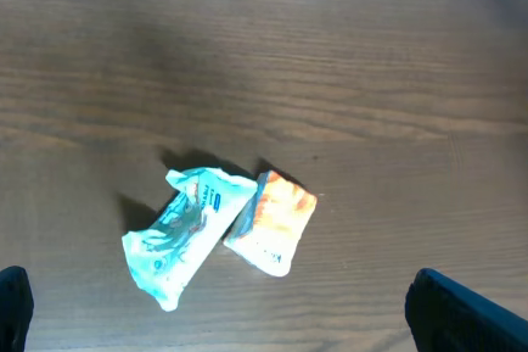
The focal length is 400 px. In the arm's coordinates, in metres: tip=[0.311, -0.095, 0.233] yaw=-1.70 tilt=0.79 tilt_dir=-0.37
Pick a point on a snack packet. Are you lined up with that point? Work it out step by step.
Snack packet: pixel (167, 249)
Spot straight below the gripper: (149, 278)
Error right in the image ≈ 0.012 m
Error up in the image ≈ 0.021 m
Image right, in the arm's axes = (cos(yaw), sin(yaw)) = (cos(-1.70), sin(-1.70)) = (-0.129, -0.992)
Image up, in the arm's axes = (-sin(yaw), cos(yaw)) = (0.992, -0.129)
Move = error right × image right + error up × image up = 0.012 × (-0.129, -0.992) + 0.021 × (0.992, -0.129) = (0.019, -0.015) m
New position = tip + move = (0.311, -0.095) + (0.019, -0.015) = (0.330, -0.110) m
Length of the move = √(0.019² + (-0.015)²) = 0.024 m
Lined up (within 0.02 m)? 0.024 ≥ 0.02, so no
